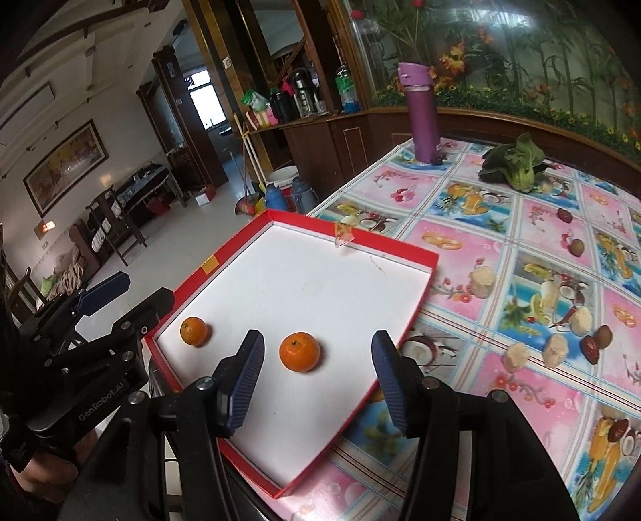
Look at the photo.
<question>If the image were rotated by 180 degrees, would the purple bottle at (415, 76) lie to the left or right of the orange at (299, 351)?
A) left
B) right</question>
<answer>A</answer>
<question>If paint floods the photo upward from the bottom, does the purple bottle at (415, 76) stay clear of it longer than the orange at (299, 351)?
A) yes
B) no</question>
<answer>A</answer>
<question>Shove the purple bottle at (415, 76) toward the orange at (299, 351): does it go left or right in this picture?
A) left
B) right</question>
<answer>A</answer>
